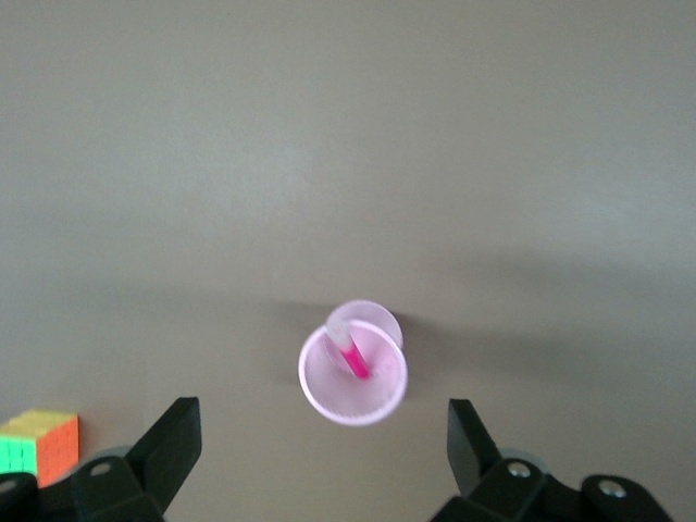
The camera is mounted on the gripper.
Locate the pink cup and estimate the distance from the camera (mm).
(332,400), 379 mm
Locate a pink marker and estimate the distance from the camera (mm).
(355,358), 389 mm
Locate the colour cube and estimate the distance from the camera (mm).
(41,444), 449 mm
